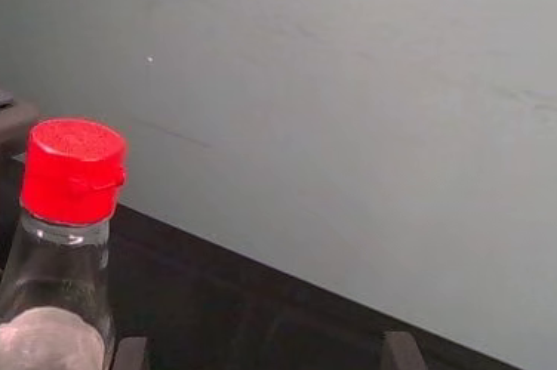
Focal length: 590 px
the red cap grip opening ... 2.9 centimetres
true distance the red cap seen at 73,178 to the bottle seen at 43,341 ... 5.8 centimetres
